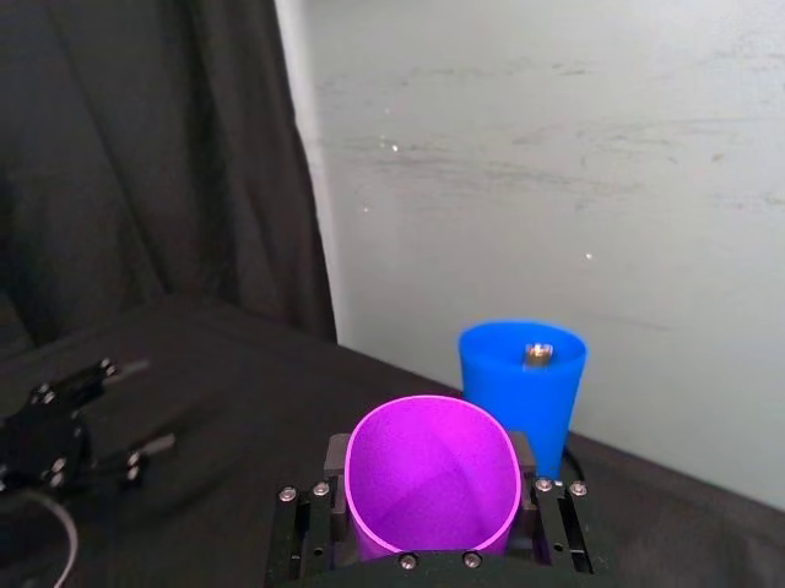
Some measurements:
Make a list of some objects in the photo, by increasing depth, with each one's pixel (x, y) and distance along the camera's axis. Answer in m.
1. small metallic object: [409, 561], 0.091 m
2. blue cup: [539, 403], 0.218 m
3. small metallic object: [539, 354], 0.253 m
4. black curtain: [150, 150], 0.730 m

